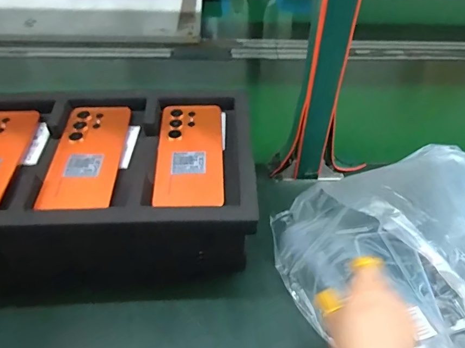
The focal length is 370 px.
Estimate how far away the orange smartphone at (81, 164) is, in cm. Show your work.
Opposite edges: (96, 107), (71, 210)
Actual span parallel to the image plane ~ 12.5 cm
Span in the image = sqrt((96 - 71)**2 + (210 - 107)**2) = 106 px
Depth = focal length * actual span / span in the image = 370 * 12.5 / 106 = 43.6 cm
